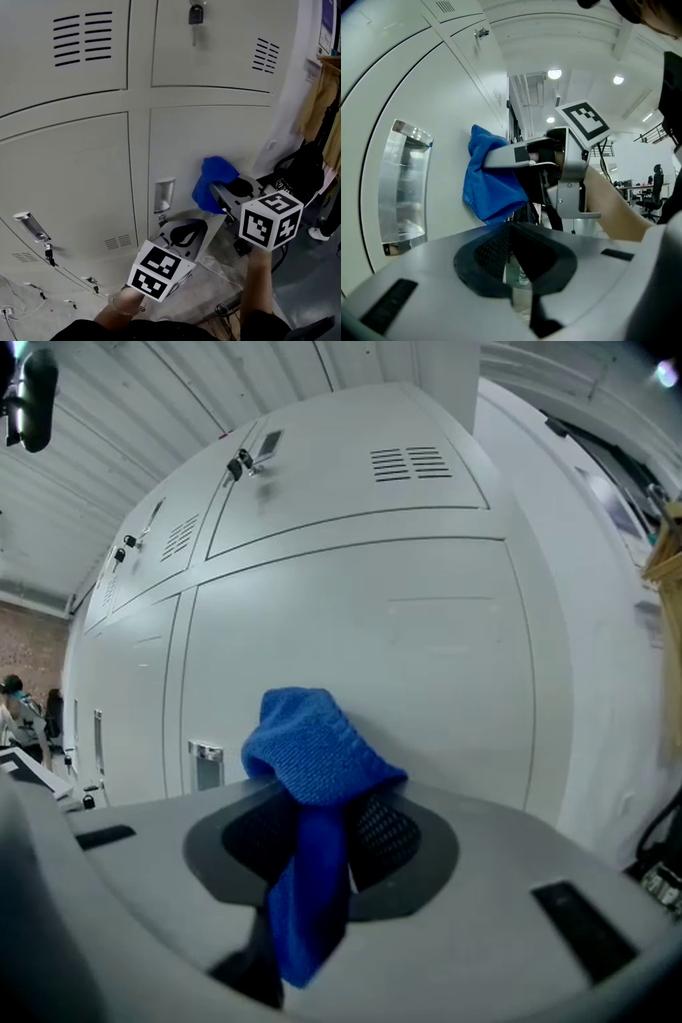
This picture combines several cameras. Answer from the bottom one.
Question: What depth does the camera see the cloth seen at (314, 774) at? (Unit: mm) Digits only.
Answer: 76

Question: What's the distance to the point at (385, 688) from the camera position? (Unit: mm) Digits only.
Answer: 114

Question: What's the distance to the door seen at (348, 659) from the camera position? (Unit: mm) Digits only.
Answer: 120

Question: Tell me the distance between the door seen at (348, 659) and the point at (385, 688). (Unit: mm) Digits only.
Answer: 28

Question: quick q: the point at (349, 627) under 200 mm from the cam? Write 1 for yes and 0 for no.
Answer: 1

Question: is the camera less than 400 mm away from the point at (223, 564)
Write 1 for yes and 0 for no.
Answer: 1

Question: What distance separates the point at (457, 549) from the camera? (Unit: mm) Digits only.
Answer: 110

